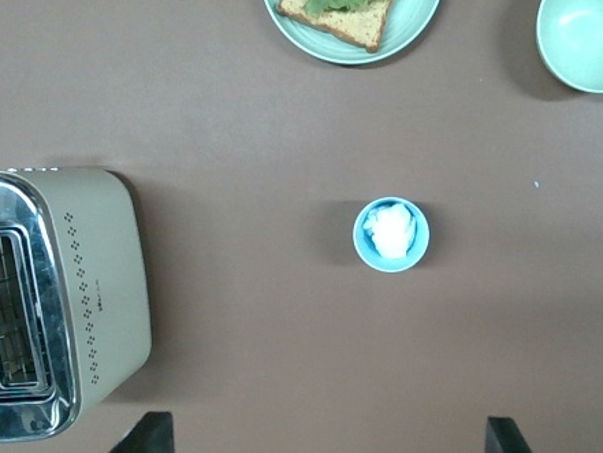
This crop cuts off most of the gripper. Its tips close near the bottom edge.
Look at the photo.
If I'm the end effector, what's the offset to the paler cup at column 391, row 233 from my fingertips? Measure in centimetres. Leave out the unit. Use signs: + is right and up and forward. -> [4, 4, 43]
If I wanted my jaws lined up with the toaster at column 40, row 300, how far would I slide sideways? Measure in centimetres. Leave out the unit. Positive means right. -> -28
